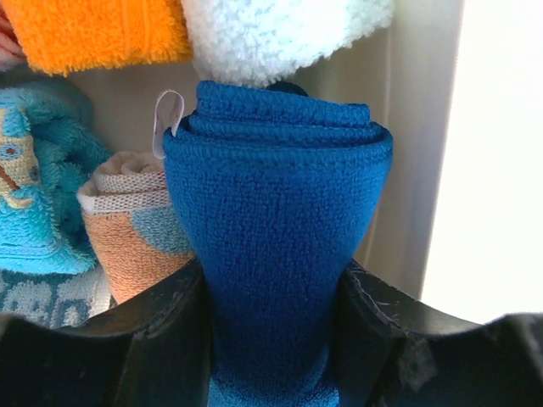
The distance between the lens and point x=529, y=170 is 17 cm.
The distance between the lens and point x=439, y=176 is 17 cm.
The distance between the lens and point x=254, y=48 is 9 cm.
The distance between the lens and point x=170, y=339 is 7 cm.
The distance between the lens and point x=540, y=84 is 15 cm.
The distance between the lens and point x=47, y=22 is 9 cm.
